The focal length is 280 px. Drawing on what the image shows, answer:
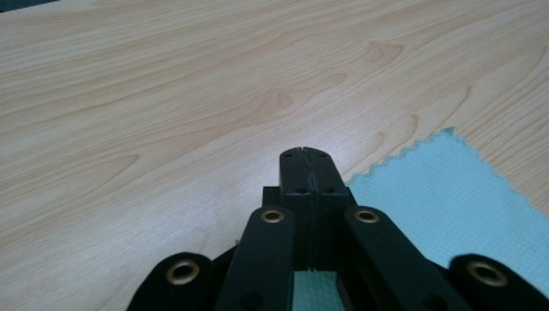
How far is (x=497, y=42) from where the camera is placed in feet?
0.85

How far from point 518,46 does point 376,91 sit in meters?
0.16

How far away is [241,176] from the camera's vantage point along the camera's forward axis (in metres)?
0.17

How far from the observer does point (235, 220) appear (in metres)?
0.16

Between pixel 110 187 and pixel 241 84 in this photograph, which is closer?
pixel 110 187

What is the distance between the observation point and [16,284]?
13.6 centimetres

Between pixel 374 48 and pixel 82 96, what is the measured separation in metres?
0.23

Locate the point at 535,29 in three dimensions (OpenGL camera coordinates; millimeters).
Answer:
(256, 124, -275)

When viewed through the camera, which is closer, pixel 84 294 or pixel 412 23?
pixel 84 294

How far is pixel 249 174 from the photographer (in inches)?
6.87

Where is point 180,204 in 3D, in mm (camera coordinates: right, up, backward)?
(-54, -28, -162)

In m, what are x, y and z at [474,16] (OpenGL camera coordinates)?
(0.199, 0.139, -0.277)

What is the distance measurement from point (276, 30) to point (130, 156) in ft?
0.52

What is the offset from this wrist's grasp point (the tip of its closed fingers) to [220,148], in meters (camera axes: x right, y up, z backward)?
(-0.044, 0.012, -0.068)

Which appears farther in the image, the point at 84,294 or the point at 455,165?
the point at 455,165

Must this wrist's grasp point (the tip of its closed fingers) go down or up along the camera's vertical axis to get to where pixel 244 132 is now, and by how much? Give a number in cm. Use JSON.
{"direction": "up", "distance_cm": 2.3}

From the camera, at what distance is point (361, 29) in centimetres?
25.3

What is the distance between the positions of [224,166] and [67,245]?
0.09 m

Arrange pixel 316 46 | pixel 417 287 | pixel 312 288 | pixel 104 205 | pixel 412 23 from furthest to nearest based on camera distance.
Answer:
1. pixel 412 23
2. pixel 316 46
3. pixel 104 205
4. pixel 312 288
5. pixel 417 287

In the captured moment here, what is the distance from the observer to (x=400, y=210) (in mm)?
171

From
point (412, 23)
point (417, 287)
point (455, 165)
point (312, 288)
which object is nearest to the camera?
point (417, 287)

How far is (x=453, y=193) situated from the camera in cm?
17.9

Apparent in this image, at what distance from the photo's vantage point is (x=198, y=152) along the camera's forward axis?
0.18 metres

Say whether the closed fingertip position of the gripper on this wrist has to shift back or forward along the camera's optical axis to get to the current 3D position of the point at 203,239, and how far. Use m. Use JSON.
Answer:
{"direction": "forward", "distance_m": 0.040}

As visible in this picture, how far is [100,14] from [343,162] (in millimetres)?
232

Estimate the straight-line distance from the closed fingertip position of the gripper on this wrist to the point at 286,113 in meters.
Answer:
0.09

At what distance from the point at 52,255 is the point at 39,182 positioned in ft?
0.15
